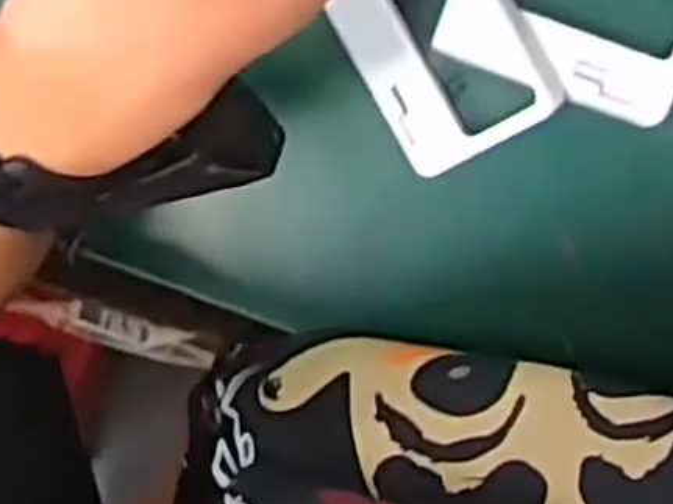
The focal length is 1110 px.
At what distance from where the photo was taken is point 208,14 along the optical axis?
0.251 meters

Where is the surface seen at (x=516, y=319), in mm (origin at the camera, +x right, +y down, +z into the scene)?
(74, 28, 462)

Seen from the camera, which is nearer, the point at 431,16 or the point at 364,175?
the point at 431,16

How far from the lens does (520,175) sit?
1.489 feet

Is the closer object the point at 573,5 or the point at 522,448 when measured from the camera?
the point at 522,448

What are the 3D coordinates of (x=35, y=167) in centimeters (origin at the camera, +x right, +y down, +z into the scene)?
(-8.0, -2.3, 30.0)

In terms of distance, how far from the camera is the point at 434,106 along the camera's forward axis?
1.412 feet

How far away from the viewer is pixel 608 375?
449 millimetres

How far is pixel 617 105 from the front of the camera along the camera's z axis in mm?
420

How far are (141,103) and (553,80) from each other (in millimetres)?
191

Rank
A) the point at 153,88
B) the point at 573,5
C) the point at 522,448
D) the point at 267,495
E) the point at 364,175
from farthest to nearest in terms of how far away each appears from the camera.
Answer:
the point at 364,175, the point at 573,5, the point at 522,448, the point at 267,495, the point at 153,88

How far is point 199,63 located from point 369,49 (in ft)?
0.569

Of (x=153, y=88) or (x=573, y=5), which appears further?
(x=573, y=5)

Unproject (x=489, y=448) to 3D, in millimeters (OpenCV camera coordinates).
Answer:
(48, 62, 356)

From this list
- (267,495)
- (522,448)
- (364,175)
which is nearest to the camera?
(267,495)

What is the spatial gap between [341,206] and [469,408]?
5.44 inches

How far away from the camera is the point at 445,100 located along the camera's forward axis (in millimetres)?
430

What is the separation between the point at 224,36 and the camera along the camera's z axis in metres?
0.256

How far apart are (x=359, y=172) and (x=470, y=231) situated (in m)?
0.054

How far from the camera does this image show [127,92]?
0.274m

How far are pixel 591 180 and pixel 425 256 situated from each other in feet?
0.253

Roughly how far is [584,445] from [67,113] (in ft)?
0.595

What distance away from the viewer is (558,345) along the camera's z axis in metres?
0.455
